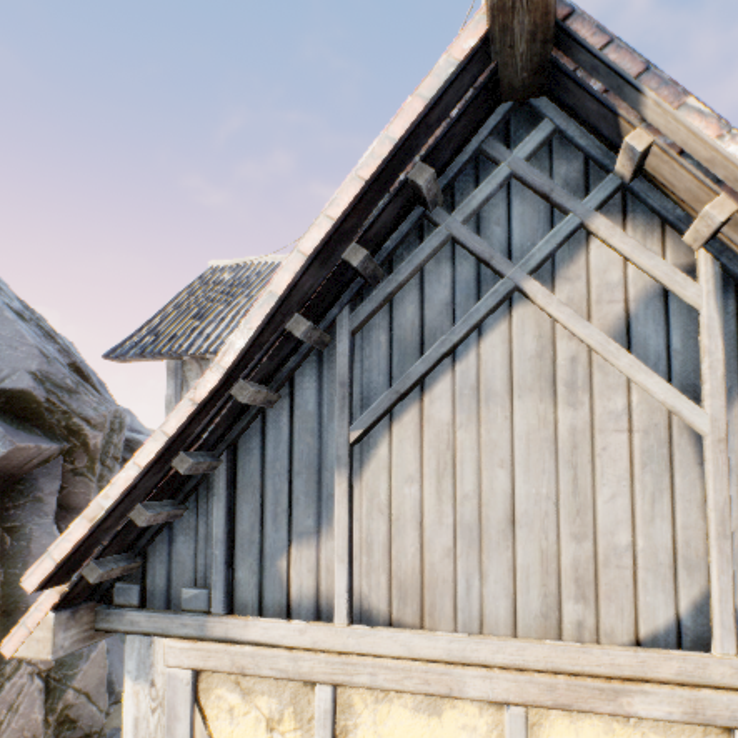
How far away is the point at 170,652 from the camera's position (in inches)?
101

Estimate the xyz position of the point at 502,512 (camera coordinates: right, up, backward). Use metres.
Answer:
(0.60, -0.64, -2.30)

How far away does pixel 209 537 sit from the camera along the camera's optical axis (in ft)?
8.79

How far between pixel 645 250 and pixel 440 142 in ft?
3.25

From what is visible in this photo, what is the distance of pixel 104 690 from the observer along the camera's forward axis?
700 centimetres

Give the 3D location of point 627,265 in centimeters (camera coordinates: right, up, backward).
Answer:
(113, 44, -234)

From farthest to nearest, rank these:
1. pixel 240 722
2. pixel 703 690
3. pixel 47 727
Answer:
pixel 47 727 → pixel 240 722 → pixel 703 690

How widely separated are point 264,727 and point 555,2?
10.7 feet

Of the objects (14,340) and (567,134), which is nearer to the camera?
(567,134)

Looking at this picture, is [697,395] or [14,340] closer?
[697,395]

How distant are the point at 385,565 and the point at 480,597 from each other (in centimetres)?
45

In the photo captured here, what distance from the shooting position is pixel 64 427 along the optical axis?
729 centimetres

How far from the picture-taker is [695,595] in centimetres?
204

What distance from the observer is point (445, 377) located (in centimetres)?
248

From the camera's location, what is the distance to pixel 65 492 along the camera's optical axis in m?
7.48

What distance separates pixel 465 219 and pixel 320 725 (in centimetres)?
243

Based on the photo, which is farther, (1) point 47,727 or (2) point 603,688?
(1) point 47,727

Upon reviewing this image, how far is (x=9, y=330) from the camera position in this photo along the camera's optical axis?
7.16 m

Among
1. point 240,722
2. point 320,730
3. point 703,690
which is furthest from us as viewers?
point 240,722

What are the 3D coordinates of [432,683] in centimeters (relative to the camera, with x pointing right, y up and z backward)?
(28, -138, -219)

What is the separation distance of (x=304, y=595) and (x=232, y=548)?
442 millimetres

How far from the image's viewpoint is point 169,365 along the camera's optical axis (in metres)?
10.5

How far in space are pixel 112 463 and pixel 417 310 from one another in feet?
26.1
